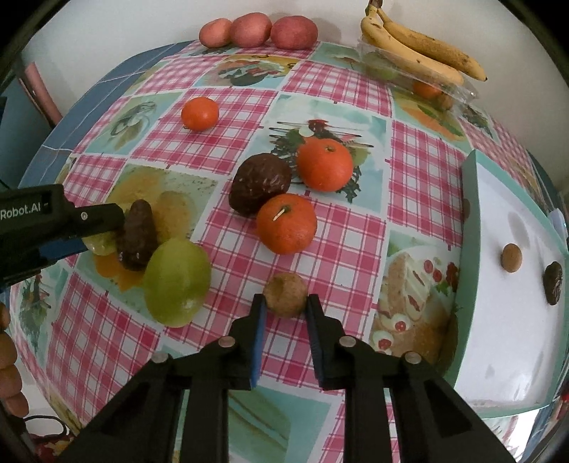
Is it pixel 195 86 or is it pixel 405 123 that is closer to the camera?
pixel 405 123

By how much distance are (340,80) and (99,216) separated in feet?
0.916

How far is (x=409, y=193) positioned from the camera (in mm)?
154

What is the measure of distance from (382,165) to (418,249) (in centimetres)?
7.6

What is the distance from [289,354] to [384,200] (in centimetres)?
12.6

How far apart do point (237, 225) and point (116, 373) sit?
0.144 metres

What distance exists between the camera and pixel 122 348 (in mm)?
110

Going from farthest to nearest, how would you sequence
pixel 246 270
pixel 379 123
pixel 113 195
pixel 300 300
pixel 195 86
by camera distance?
pixel 195 86
pixel 379 123
pixel 113 195
pixel 246 270
pixel 300 300

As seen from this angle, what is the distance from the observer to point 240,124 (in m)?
0.179

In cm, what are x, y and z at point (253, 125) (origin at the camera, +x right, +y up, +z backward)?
(-2.8, 10.9, -17.7)

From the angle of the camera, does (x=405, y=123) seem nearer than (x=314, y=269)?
No

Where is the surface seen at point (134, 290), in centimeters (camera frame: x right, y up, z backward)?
(-10.6, -3.2, -12.7)

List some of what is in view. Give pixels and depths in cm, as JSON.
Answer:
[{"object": "large green fruit", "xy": [176, 281], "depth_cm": 9.8}, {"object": "small round brown fruit", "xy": [286, 297], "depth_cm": 10.8}, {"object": "small green fruit", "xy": [101, 244], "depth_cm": 11.2}, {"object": "dark brown fruit", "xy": [259, 183], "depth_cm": 12.6}, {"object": "avocado", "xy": [137, 236], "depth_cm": 11.3}, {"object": "small orange", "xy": [199, 113], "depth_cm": 15.6}]

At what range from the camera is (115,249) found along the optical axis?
11.8 cm

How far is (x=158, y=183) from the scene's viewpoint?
0.157 metres

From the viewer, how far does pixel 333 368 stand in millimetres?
67

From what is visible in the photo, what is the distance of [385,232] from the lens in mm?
142

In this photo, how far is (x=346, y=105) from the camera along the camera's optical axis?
7.25 inches
